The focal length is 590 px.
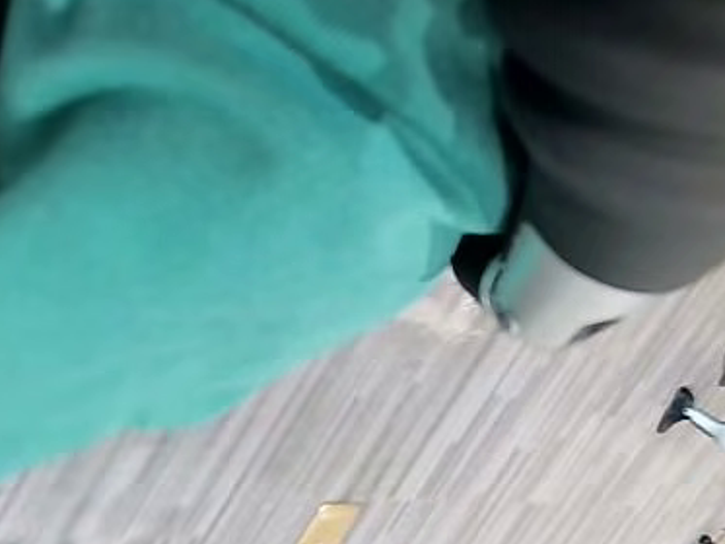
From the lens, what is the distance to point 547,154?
3.43 inches

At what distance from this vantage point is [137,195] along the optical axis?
91 millimetres

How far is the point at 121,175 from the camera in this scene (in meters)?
0.089

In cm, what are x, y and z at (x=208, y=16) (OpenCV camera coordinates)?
(-2.2, -3.7, 8.3)

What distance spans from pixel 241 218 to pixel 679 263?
0.073m

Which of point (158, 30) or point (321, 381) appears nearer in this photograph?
point (158, 30)

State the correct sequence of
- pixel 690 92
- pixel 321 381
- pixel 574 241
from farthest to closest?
pixel 321 381, pixel 574 241, pixel 690 92

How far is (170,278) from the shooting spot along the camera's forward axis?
98mm

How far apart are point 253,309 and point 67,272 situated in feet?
0.099

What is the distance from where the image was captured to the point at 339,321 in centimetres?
10.8

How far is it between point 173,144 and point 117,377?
0.152 ft

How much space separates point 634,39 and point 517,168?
3.2 cm

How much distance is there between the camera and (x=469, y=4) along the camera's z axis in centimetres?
8.6

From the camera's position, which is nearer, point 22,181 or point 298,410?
point 22,181

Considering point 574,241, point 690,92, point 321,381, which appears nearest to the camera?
point 690,92

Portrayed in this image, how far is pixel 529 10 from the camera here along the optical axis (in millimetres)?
74

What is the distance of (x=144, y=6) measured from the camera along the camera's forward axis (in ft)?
0.270

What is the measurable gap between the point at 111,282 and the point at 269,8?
51mm

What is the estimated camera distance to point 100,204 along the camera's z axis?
91 millimetres

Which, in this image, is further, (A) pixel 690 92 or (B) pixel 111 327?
(B) pixel 111 327

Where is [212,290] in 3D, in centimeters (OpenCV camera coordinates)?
(-2.5, 0.3, 9.9)

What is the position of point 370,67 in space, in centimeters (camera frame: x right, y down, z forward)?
(0.1, -3.1, 8.6)

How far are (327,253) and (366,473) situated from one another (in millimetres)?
1736
